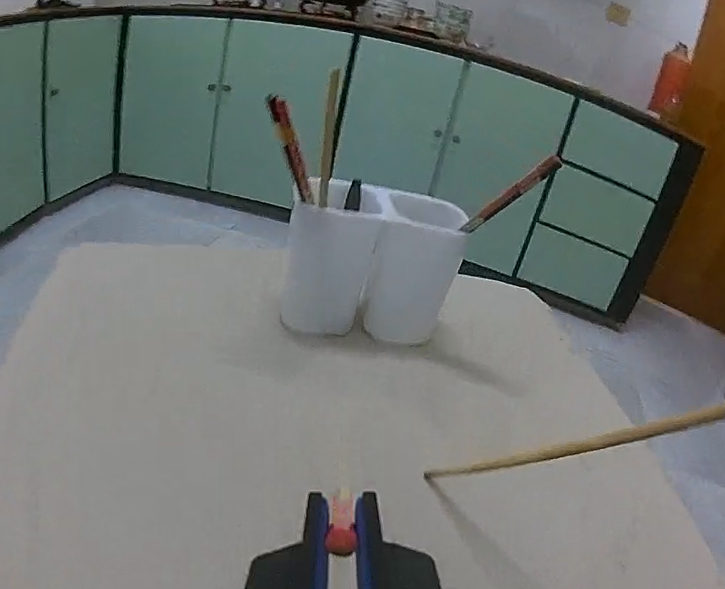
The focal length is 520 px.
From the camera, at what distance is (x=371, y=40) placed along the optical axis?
1580 millimetres

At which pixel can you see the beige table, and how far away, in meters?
(167, 440), 0.319 meters

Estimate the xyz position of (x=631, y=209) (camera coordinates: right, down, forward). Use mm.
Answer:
(914, -322, 1598)

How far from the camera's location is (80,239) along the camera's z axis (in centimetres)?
157.3

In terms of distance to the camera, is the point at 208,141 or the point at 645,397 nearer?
the point at 645,397

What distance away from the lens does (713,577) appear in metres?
0.299

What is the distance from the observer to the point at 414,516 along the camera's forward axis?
0.309 metres

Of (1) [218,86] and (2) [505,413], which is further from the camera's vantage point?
(1) [218,86]

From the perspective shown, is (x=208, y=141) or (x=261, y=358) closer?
(x=261, y=358)

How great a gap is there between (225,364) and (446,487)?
196 mm

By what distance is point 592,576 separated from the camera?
0.946 ft

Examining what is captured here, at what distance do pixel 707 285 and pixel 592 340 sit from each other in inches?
39.39

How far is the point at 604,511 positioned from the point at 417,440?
0.528 ft

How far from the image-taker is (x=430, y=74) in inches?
62.59

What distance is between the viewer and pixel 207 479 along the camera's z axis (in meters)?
0.300

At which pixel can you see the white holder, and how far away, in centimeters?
(380, 280), 44.7 centimeters

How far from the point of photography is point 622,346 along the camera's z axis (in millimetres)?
1735

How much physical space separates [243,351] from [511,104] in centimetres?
144.8

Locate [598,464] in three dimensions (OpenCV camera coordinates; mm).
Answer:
(203, 137, 392)

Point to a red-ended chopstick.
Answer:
(341, 538)

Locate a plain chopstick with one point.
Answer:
[574, 446]
